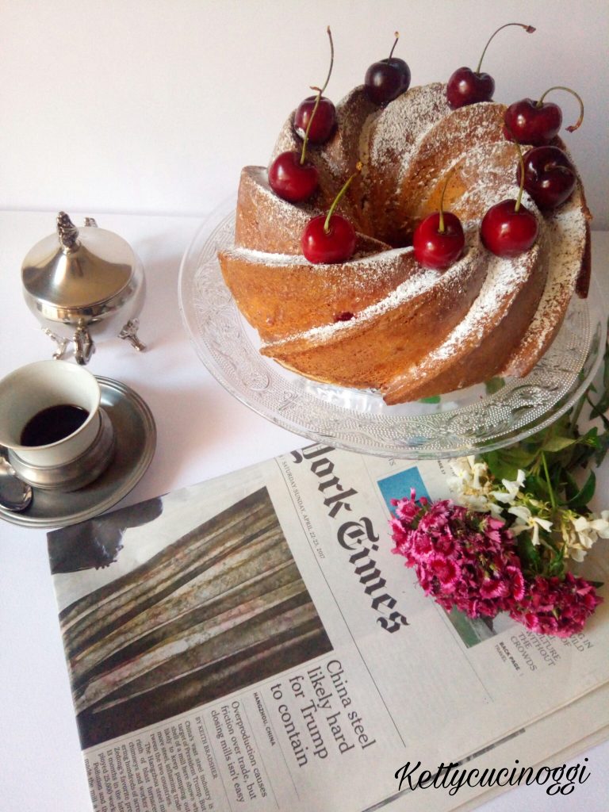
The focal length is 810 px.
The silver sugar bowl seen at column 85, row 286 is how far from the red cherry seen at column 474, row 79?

about 29.9 cm

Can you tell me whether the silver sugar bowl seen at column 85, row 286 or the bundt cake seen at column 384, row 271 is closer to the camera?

the bundt cake

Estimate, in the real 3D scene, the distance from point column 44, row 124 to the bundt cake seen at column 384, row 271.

about 31.2 cm

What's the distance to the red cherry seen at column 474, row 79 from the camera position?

about 52.2 cm

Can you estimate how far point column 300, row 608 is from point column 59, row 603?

about 15.4 cm

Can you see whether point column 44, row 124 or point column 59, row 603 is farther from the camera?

point column 44, row 124

